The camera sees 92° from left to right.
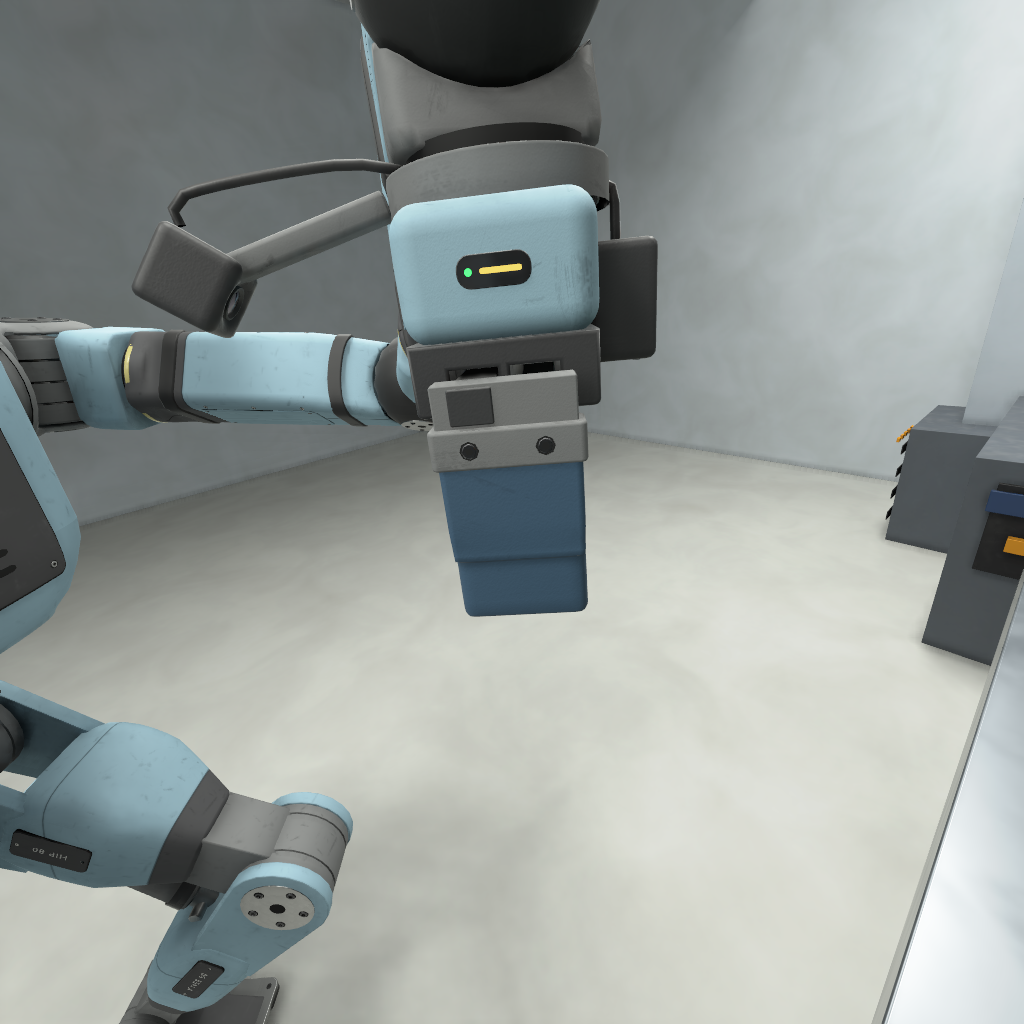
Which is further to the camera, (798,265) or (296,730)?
(798,265)

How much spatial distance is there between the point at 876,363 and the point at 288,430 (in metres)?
4.031

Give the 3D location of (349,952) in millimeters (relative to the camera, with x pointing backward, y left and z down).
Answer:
(-952, 315, 854)

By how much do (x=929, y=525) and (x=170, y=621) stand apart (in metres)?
3.218

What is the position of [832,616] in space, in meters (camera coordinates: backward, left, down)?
(-1.729, -1.128, 0.368)

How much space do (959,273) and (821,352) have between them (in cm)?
63.3

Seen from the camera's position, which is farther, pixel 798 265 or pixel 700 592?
pixel 798 265

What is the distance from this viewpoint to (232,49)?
3226 millimetres

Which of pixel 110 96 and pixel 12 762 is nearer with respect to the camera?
pixel 12 762

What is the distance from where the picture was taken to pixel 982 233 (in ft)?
7.131

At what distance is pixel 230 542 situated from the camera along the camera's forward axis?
9.233 feet

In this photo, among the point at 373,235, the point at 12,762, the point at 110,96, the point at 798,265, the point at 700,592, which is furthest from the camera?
the point at 373,235

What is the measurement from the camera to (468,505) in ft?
0.446

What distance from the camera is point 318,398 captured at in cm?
49.4

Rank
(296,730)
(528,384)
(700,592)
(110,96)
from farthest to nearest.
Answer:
1. (110,96)
2. (700,592)
3. (296,730)
4. (528,384)

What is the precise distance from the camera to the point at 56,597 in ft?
1.534

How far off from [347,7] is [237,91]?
1.122m

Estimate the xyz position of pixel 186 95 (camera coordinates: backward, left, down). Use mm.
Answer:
(-3131, 2074, -2654)

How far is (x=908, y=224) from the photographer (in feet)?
7.678

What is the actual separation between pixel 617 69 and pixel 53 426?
12.792ft

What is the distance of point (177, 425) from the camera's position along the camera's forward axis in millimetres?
3520

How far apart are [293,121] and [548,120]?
15.180 feet

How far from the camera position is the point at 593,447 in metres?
3.846
